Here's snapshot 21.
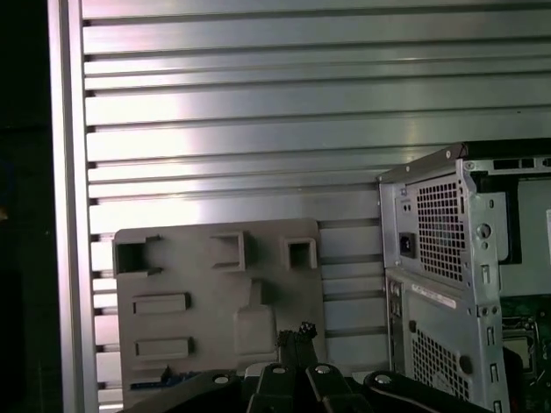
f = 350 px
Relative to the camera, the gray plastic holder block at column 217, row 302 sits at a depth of 0.366 meters.
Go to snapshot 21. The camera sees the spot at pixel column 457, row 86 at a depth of 0.391 meters.
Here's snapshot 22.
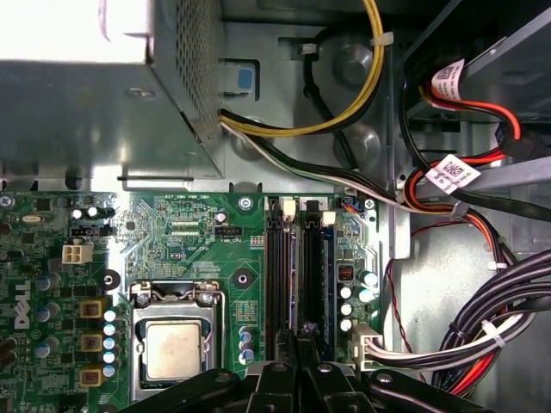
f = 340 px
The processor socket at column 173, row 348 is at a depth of 0.187 meters.
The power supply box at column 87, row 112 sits 0.082 meters from the camera.
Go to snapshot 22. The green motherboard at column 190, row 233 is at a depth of 0.196 meters.
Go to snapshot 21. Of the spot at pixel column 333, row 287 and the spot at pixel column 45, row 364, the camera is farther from the spot at pixel column 45, row 364.
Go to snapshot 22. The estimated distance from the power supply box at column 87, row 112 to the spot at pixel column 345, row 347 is 0.169 meters.
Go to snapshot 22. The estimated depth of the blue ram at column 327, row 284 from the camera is 0.181 meters.
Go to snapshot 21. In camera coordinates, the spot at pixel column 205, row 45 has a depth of 0.383 meters.
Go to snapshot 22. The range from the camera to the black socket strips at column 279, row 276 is 0.194 meters.
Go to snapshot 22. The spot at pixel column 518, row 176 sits 0.111 meters from the camera.
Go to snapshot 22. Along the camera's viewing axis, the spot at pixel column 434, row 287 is 0.221 meters out.
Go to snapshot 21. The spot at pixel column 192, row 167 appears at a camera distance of 0.377 meters.
